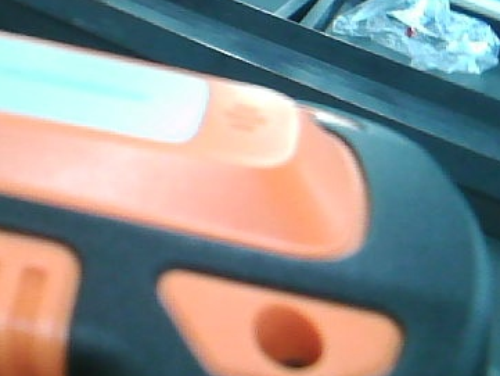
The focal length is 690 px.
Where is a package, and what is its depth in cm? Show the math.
Pixel: (412, 20)
Endpoints: (364, 3), (497, 58)
Apparent size = sqrt((497 - 364)**2 + (58 - 3)**2) = 144 px
True size ~ 27.3 cm
Distance = focal length * true size / apparent size = 690 * 27.3 / 144 = 130.8 cm
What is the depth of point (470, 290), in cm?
6.4
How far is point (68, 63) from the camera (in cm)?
9.5
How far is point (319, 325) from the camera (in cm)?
6.1
